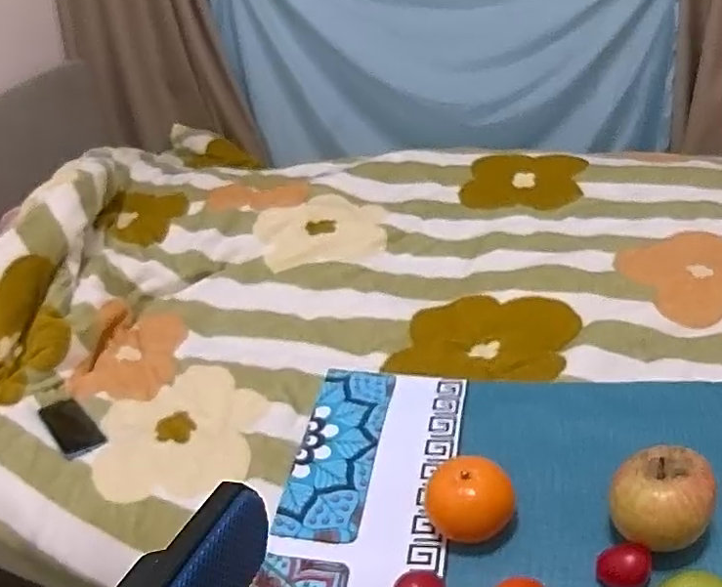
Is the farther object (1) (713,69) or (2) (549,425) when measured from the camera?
(1) (713,69)

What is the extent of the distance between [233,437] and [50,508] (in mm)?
285

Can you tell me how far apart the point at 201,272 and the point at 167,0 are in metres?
0.89

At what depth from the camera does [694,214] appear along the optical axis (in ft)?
3.47

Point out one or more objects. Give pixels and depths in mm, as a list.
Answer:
- red-yellow apple (661, 497): 313 mm
- phone (73, 426): 840 mm
- flowered quilt (430, 268): 1052 mm

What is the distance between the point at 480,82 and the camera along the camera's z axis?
159.4 cm

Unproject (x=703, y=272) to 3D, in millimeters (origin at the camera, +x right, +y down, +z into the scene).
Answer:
(578, -42, 904)

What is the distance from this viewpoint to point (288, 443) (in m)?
0.75

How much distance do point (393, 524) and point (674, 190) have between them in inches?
40.81

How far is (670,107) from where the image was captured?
1499mm

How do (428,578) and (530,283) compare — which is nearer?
(428,578)

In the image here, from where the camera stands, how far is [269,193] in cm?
132.9

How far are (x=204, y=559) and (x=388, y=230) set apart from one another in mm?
1105

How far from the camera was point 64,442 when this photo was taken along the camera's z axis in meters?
0.80

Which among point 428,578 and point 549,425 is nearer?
point 428,578

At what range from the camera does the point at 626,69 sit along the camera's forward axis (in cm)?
148.3

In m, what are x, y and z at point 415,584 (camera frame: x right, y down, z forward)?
(0.026, 0.176, 0.335)

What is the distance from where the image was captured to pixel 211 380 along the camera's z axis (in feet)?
2.94
